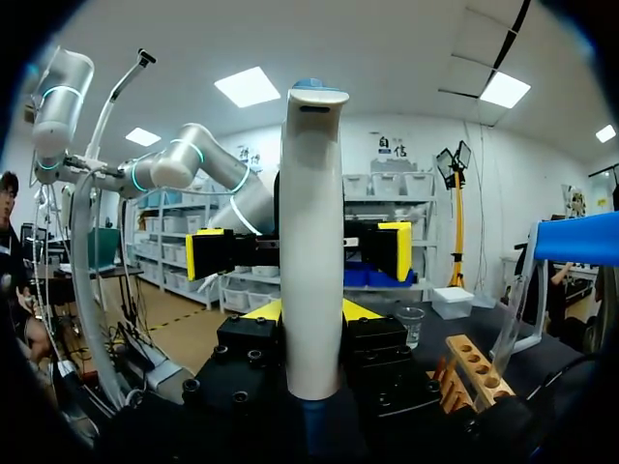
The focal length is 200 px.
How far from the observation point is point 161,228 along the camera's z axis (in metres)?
2.611

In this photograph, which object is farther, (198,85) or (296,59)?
(198,85)

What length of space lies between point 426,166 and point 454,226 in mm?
813

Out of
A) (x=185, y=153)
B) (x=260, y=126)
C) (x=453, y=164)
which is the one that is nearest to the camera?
(x=185, y=153)

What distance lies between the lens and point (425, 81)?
5.049 feet

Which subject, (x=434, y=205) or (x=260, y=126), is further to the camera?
(x=260, y=126)

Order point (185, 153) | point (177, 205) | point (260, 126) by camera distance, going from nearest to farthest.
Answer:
point (185, 153) < point (177, 205) < point (260, 126)

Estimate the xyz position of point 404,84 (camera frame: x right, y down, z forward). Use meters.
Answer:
(0.997, -1.559, 1.677)

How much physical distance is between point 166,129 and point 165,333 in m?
2.989

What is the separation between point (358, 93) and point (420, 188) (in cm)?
131.0

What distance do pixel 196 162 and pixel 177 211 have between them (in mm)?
3165

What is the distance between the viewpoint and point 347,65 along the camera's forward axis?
1520 millimetres

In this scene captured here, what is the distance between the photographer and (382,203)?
2167 mm

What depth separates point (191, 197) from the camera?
2412 mm

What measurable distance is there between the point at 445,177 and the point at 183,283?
11.945ft

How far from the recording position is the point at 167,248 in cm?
254.6

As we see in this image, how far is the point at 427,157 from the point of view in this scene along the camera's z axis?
7.157ft

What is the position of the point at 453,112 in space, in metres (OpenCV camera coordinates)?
(1.868, -1.530, 1.945)

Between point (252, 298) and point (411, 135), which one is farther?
point (411, 135)

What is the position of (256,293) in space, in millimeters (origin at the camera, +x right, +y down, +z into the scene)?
(-630, 737, 2115)

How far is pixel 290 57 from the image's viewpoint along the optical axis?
1431 mm

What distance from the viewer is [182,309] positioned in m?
2.052

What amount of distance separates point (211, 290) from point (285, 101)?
258.7cm
